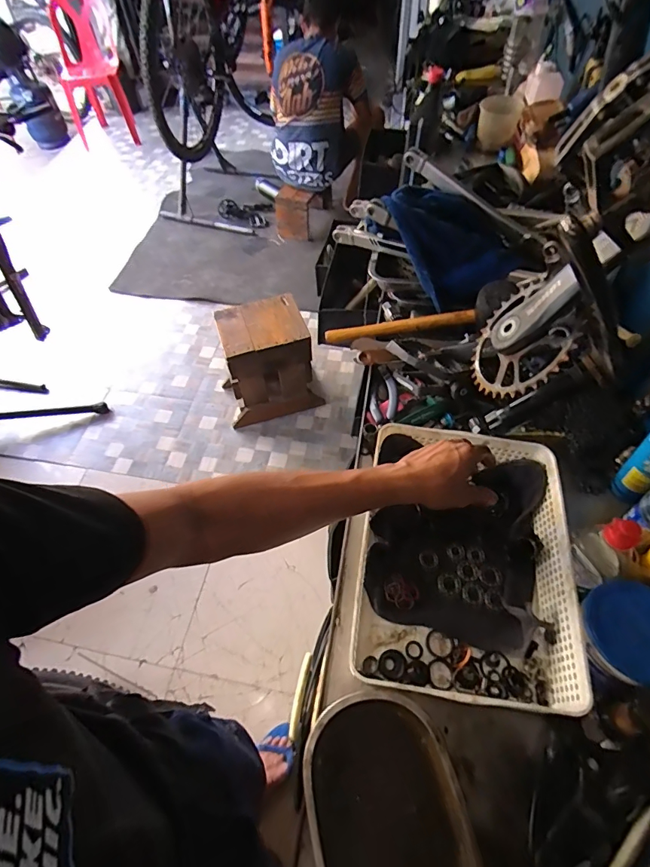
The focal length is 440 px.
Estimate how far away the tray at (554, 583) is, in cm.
56.4
